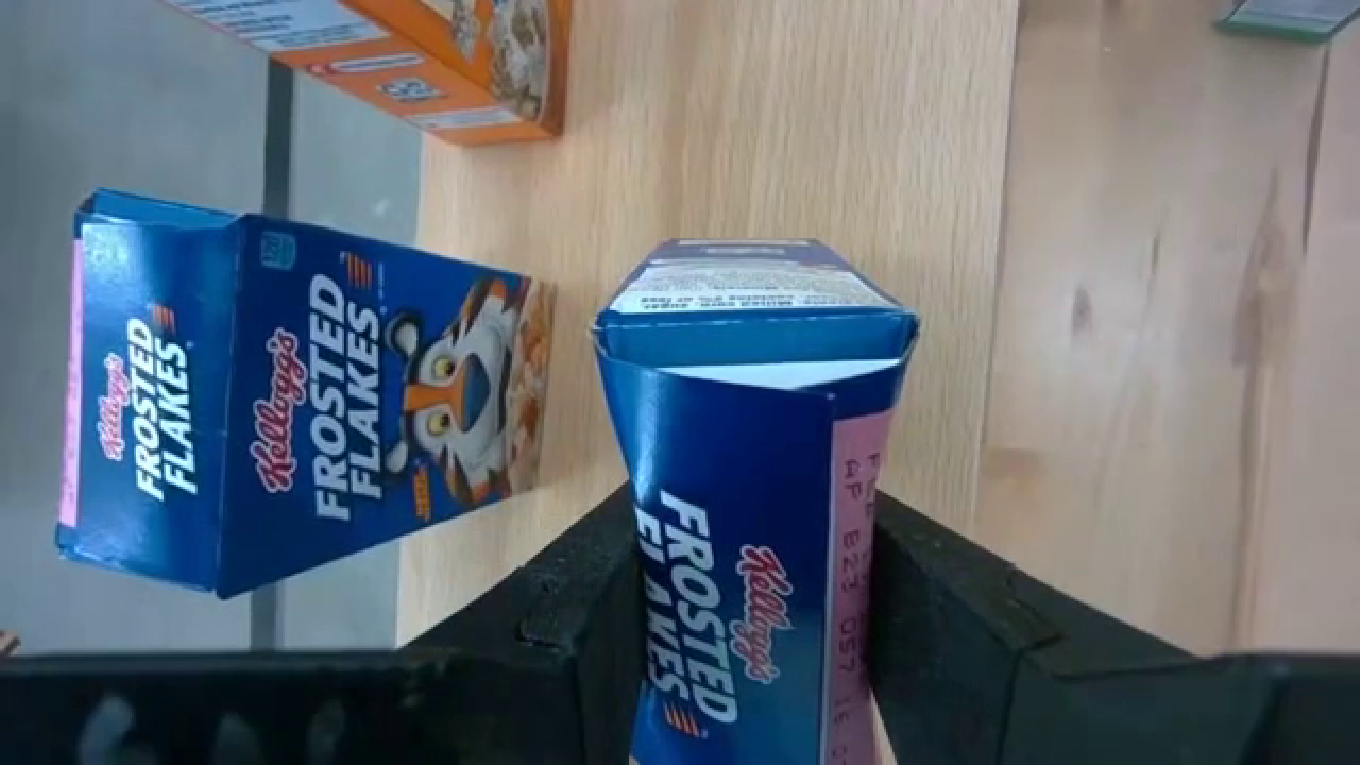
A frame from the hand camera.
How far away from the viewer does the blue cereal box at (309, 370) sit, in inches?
5.4
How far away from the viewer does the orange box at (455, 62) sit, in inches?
6.9
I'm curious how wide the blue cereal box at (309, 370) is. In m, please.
0.072
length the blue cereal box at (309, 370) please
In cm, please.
12.3
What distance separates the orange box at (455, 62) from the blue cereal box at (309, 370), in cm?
8.9
